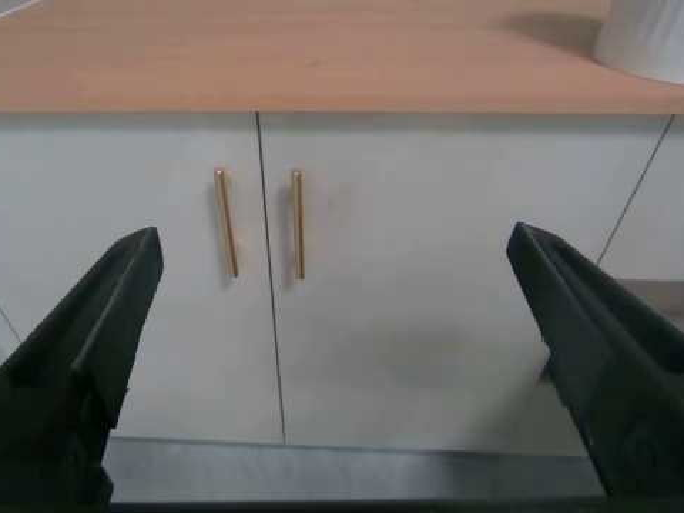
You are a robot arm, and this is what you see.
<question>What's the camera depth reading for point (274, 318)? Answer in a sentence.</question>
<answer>That's 62.6 centimeters.</answer>
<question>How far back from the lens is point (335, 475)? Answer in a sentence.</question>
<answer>The camera is 91.5 centimeters from point (335, 475).</answer>
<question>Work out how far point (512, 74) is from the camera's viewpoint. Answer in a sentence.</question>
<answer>Point (512, 74) sits about 48.2 centimeters away.</answer>
